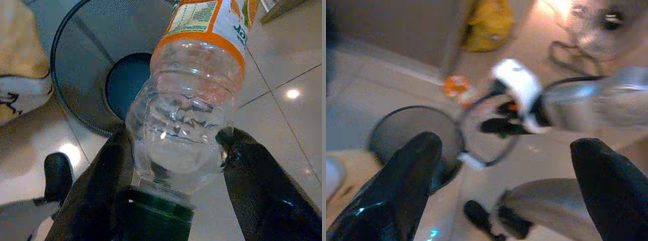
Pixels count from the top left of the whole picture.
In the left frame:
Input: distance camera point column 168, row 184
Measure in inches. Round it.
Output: 4 inches or so.
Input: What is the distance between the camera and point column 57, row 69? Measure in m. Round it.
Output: Around 0.33 metres.
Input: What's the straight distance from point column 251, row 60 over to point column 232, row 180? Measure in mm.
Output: They're about 666 millimetres apart.
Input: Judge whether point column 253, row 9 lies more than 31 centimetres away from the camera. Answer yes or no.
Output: No.
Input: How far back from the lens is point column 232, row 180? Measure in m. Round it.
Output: That's 0.09 metres.
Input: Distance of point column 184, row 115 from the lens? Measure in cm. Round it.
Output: It's about 9 centimetres away.
